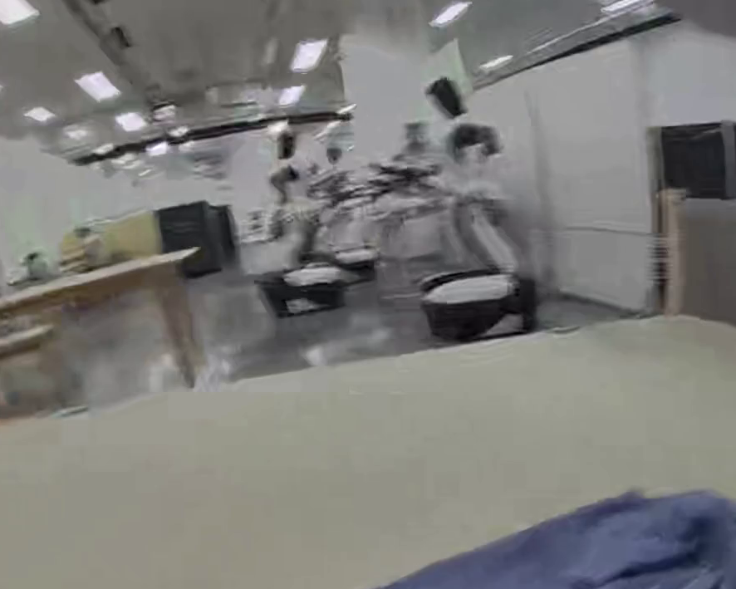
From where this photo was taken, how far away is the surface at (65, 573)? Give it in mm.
413
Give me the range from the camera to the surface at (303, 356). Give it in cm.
287.4
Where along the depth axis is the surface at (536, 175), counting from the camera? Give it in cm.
348.3
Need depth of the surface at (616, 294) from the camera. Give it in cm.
291.8
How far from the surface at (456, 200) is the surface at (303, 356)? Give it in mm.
1304
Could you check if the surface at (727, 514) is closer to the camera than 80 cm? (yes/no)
Yes.
